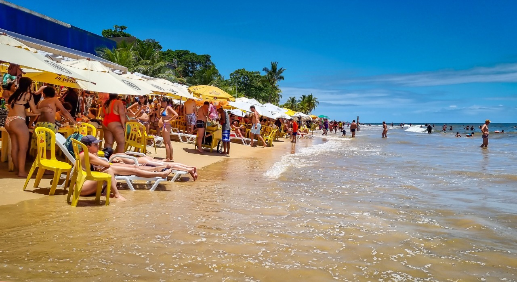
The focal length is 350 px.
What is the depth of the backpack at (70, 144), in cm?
487.5
